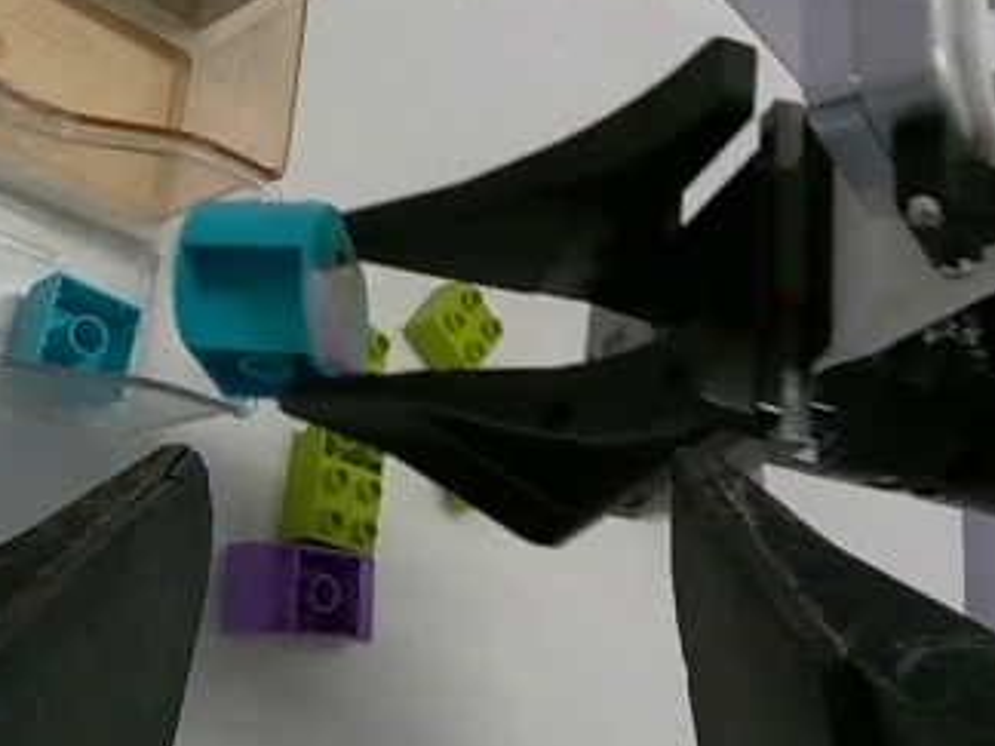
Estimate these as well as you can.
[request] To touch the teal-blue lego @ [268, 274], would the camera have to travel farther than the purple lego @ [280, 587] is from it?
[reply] No.
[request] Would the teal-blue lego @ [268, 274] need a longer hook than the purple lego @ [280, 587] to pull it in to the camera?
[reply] No.
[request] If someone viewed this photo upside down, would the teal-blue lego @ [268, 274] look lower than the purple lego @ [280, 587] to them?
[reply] Yes.
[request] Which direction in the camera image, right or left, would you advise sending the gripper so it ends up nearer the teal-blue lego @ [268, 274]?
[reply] Left.
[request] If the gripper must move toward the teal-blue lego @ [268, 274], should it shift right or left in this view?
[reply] Left.
